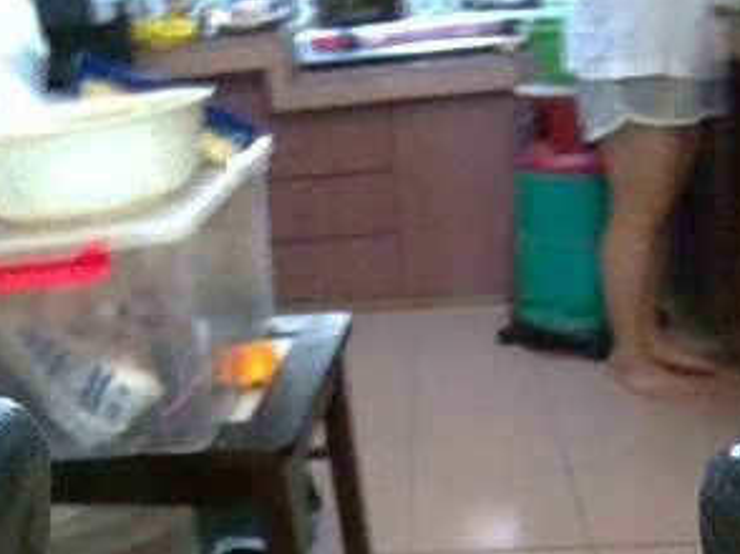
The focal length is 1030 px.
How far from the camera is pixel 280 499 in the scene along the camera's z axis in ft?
3.141

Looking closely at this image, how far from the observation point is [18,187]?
88.8 cm

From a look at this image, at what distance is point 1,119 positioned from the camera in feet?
3.303

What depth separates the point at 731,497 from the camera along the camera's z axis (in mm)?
97

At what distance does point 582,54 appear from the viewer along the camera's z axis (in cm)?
169.6

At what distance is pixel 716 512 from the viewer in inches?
3.93
